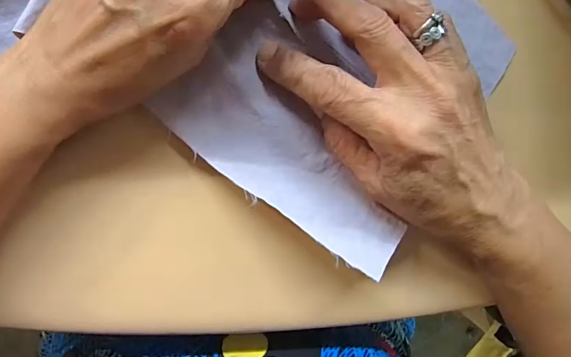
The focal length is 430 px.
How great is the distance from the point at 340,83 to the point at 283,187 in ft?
0.180

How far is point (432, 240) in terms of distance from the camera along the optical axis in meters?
0.221

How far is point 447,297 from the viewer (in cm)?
22.7

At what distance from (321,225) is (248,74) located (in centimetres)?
7.4

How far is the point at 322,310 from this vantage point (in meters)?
0.218

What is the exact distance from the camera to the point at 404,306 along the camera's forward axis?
22.6 centimetres

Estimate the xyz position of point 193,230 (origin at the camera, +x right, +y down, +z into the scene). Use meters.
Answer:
(-0.043, 0.024, 0.199)

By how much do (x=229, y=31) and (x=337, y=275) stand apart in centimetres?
12.9

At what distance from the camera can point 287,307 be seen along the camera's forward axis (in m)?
0.214

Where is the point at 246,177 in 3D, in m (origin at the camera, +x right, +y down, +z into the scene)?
(-0.017, 0.000, 0.191)

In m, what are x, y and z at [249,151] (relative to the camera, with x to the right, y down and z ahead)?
(-0.016, -0.012, 0.197)

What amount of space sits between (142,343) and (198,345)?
0.120ft

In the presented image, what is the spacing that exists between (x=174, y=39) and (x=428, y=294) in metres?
0.183

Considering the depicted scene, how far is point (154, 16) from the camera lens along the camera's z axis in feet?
0.437

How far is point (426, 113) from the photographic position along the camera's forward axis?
0.161m

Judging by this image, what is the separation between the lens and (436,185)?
0.560 ft

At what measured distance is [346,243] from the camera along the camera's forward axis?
0.190 metres
